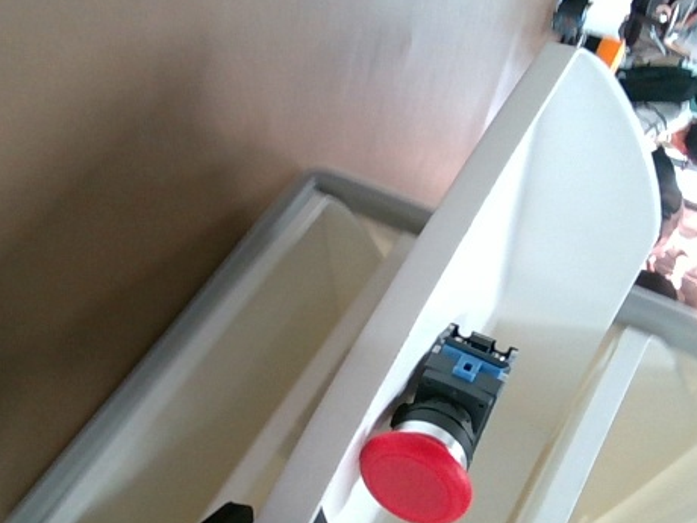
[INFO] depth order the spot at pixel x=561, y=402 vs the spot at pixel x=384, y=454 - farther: The spot at pixel x=561, y=402
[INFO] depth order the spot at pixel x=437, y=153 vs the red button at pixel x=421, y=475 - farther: The spot at pixel x=437, y=153
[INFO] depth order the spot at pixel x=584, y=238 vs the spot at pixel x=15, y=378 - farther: The spot at pixel x=584, y=238
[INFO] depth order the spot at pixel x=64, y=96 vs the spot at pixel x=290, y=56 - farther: The spot at pixel x=290, y=56
